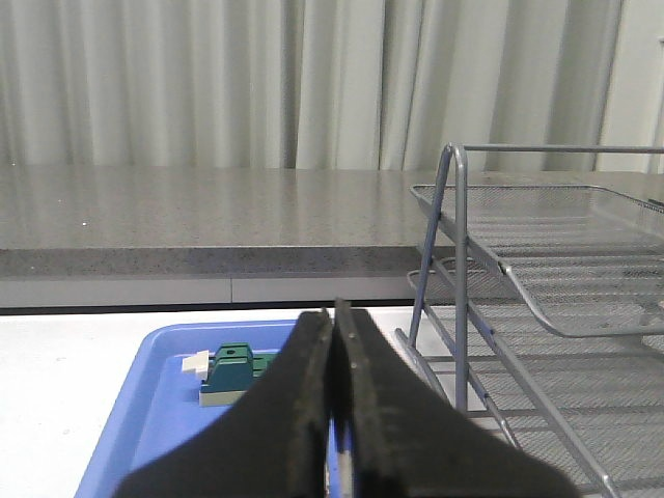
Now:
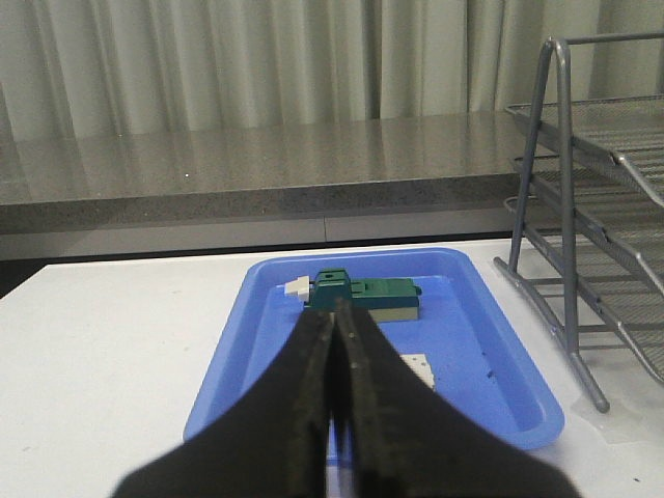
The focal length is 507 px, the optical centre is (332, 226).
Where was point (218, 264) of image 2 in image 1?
[112, 324]
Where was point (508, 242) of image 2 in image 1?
[410, 312]
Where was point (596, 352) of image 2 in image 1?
hidden
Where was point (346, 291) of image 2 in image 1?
[247, 369]
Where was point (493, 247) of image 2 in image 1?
[395, 316]
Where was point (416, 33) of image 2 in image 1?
[334, 91]
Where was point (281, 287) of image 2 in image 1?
[179, 358]
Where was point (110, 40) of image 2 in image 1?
[12, 64]
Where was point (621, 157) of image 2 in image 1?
[508, 268]
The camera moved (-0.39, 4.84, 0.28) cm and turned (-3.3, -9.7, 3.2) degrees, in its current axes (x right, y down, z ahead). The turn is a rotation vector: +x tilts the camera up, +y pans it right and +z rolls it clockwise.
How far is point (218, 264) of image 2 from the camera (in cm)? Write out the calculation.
Match in image 1: (112, 324)
Lens distortion: small
With the camera's turn undone = (112, 324) rotated by (3.3, 9.7, -3.2) degrees = (214, 298)
Shift in y = 298 − 264 = 34 px
Pixels from centre = 298 − 226 = 72 px
Depth = (focal length × move down − pixels from centre × move ahead) / shift = (507 × 4.84 − 72 × 0.28) / 34 = (2453.88 − 20.16) / 34 = 2433.72 / 34 = 71.6 cm
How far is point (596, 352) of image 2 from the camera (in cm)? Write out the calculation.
Match in image 1: hidden, so can't triangulate
Depth by eye ≈ 46.3 cm
